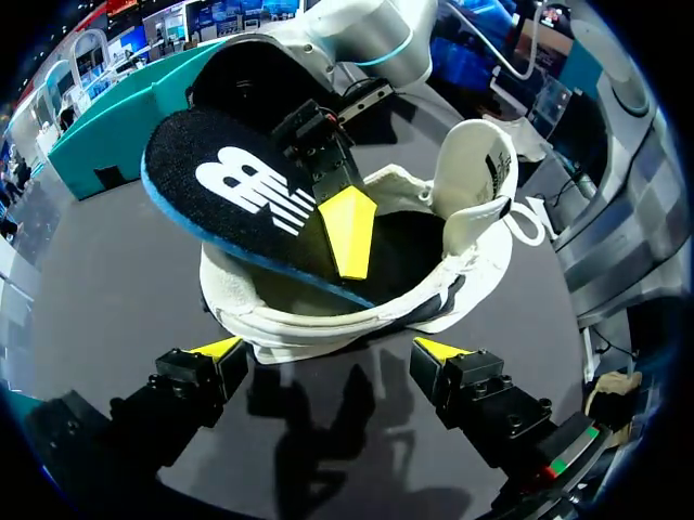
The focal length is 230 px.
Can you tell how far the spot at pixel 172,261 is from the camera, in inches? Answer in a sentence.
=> Looking through the camera, the spot at pixel 172,261 is about 7.8 inches away.
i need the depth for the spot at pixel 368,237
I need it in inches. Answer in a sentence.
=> The camera is separated from the spot at pixel 368,237 by 4.1 inches.
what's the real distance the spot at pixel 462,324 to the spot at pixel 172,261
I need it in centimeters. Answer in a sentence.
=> In the real scene, the spot at pixel 462,324 and the spot at pixel 172,261 are separated by 30.8 centimeters, point to point.
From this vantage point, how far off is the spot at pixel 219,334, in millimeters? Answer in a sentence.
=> The camera sees the spot at pixel 219,334 at a depth of 174 millimeters.
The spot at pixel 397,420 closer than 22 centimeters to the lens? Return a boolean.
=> True
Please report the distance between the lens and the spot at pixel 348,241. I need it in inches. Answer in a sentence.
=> The distance between the lens and the spot at pixel 348,241 is 3.8 inches.
